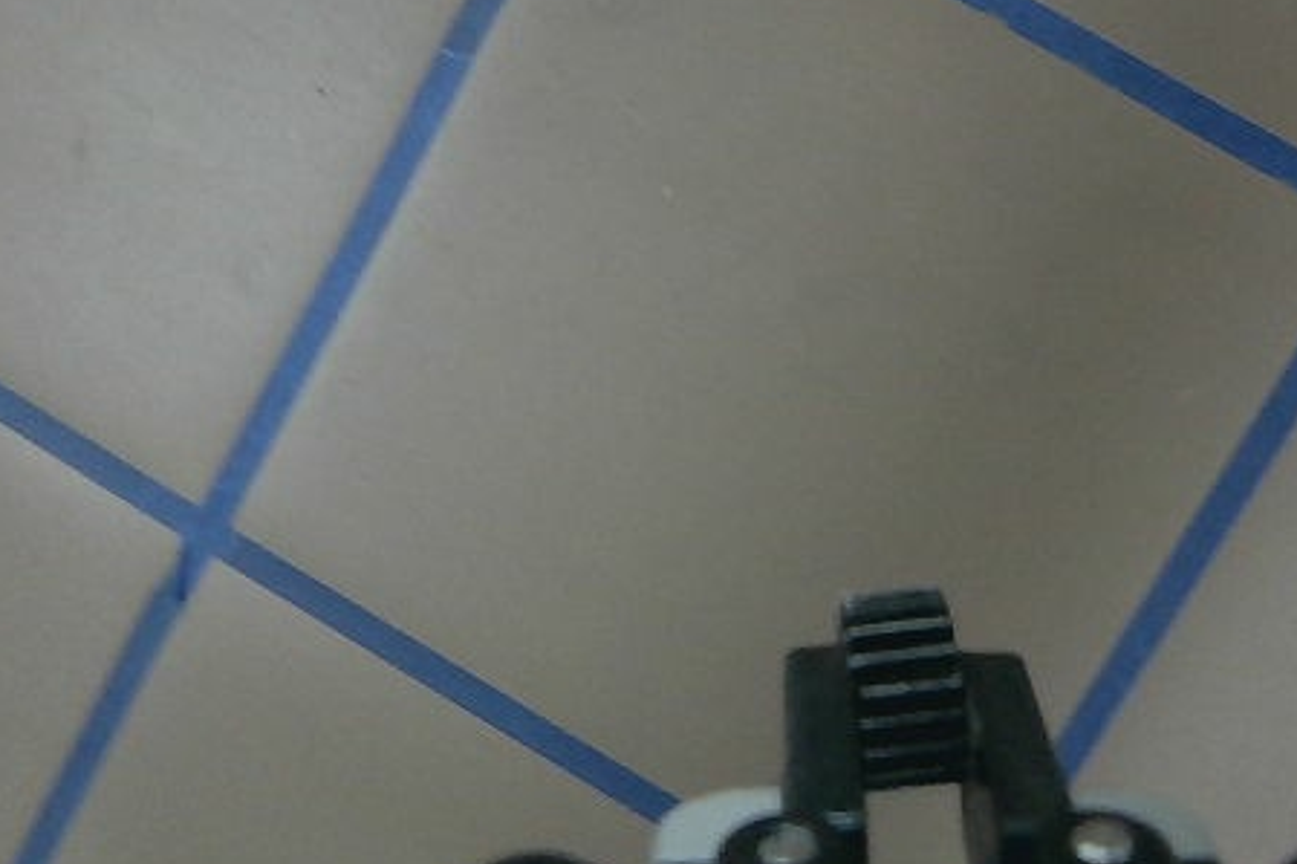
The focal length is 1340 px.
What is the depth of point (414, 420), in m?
0.38
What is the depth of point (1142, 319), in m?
0.36
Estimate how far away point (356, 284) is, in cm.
38.0
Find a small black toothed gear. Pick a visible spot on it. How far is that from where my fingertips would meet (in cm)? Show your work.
Where the fingertips would meet: pixel (904, 738), depth ≈ 16.0 cm
Small black toothed gear: pixel (894, 631), depth ≈ 16.2 cm
Forward = object depth - fingertip depth = 16.2 - 16.0 = 0.2 cm
Right of the fingertips ≈ -0.1 cm
Down from the fingertips ≈ -1.2 cm
Total distance = √(forward² + right² + down²) = √(0.2² + (-0.1)² + (-1.2)²) = 1.2 cm
